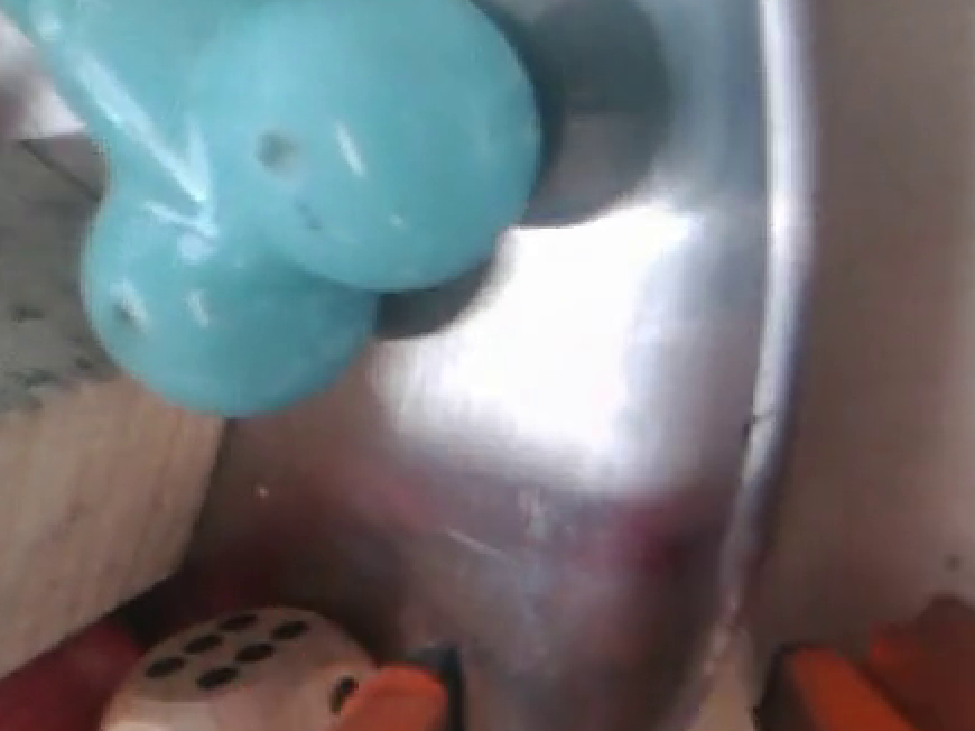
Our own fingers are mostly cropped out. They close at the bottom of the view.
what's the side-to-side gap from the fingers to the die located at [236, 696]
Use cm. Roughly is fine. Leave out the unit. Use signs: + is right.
-5
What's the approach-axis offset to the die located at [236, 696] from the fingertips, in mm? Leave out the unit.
17
